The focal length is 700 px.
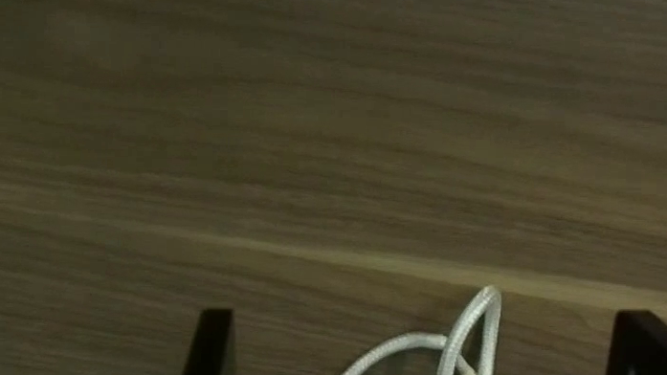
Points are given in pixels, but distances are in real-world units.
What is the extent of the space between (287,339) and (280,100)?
0.358ft

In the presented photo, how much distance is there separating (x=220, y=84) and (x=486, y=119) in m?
0.115

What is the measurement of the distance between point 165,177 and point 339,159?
76 mm

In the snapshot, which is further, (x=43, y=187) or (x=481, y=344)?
(x=481, y=344)

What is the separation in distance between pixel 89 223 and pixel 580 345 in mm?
234

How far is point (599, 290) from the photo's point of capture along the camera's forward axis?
0.330 meters

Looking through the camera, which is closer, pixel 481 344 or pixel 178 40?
pixel 178 40

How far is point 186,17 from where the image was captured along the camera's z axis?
0.967 ft

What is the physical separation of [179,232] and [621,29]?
0.209 m

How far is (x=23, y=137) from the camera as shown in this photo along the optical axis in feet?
0.964

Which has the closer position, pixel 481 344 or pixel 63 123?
pixel 63 123

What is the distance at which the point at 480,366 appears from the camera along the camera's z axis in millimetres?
328

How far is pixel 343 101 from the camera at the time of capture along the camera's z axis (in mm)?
304

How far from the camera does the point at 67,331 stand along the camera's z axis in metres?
0.311

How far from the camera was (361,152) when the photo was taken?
0.308 m

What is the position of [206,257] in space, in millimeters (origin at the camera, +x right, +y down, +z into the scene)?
(-57, 32, 310)

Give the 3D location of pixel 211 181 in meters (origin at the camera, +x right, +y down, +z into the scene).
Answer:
(-0.054, -0.003, 0.304)

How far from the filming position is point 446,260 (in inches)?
12.61

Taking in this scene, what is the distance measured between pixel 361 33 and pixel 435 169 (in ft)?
0.220

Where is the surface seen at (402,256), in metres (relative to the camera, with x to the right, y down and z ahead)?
(0.031, 0.032, 0.318)

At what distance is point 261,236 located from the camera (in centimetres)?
31.1
